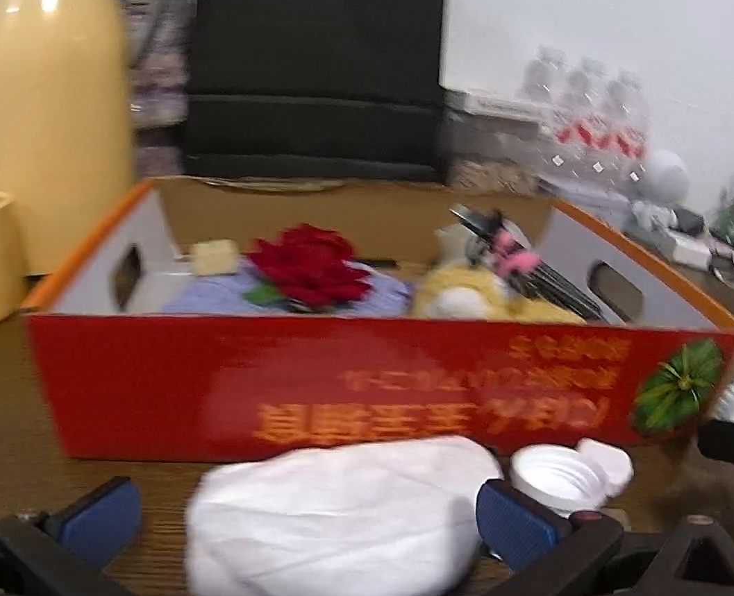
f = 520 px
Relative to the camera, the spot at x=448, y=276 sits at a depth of 10.0 in.
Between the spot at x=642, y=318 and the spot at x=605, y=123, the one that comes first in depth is the spot at x=642, y=318.
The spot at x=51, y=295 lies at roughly 6.9 in from the camera.
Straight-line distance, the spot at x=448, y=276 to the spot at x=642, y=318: 5.7 in.
